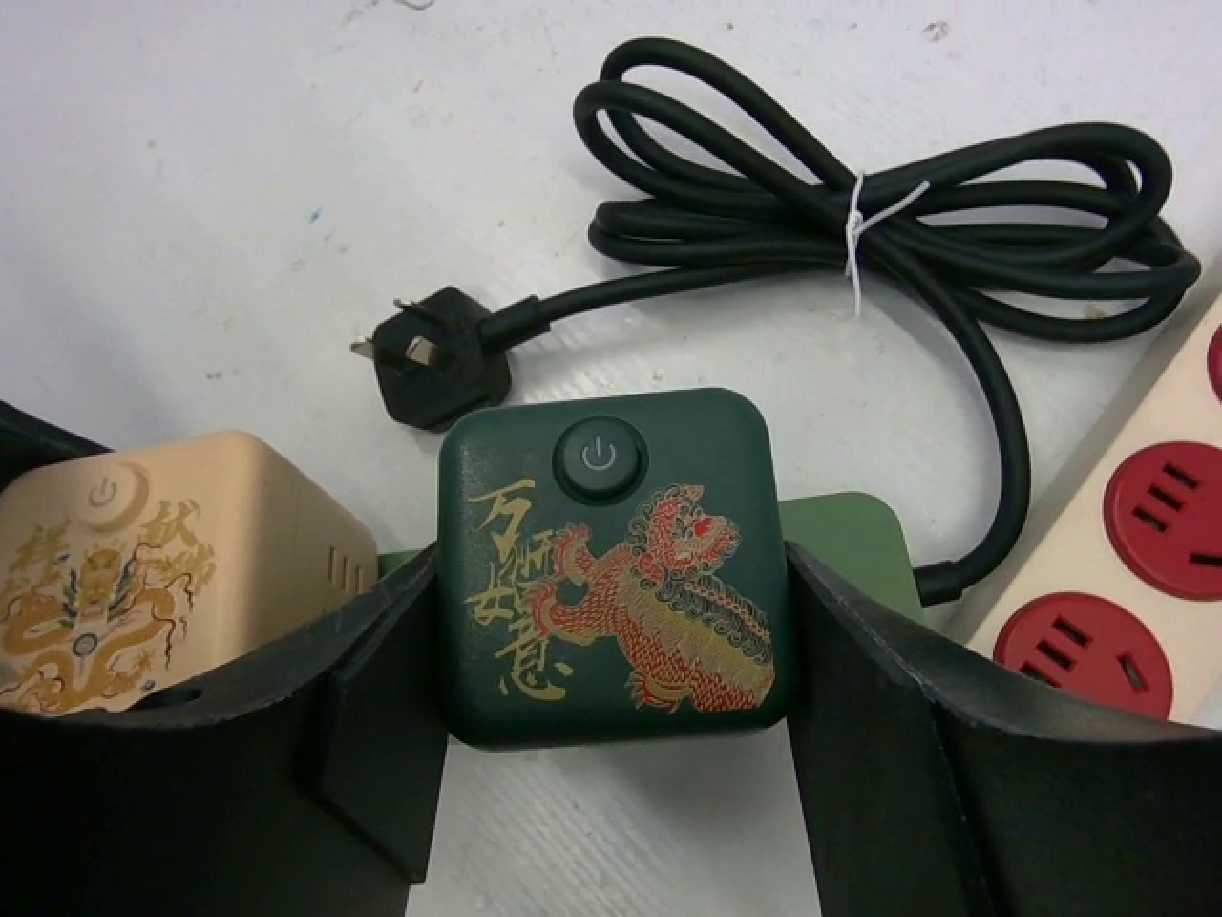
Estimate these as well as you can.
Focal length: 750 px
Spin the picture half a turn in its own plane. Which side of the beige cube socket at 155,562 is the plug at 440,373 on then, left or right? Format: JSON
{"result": "left"}

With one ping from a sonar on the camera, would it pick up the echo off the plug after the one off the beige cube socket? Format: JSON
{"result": "yes"}

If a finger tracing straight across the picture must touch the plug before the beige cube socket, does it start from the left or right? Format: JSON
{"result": "right"}

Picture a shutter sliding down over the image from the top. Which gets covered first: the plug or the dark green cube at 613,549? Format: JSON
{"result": "the plug"}

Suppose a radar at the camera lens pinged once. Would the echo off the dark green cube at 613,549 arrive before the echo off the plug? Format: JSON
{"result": "yes"}

